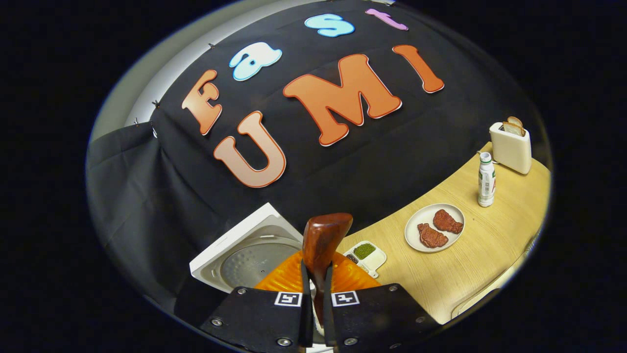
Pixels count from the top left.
**Question:** distance camera the spot at <406, 230>
Answer in a sentence.
**Answer:** The depth is 435 mm.

**Question:** How far from the camera would you say the spot at <313, 123> is? Tell me briefly.
**Answer:** 537 mm.

**Question:** What is the depth value of the spot at <365, 102>? Tell me briefly.
**Answer:** About 485 mm.

**Question:** As seen in the photo, which lies farther from the camera: the spot at <204, 274> or the spot at <225, 110>? Tell me briefly.
**Answer:** The spot at <225, 110>.

**Question:** is the spot at <313, 205> closer than 1000 mm to the camera
(yes/no)
**Answer:** Yes

**Question:** How far away does the spot at <419, 168> sit from the point where this was shot? Answer in a sentence.
**Answer:** I'd estimate 574 mm.

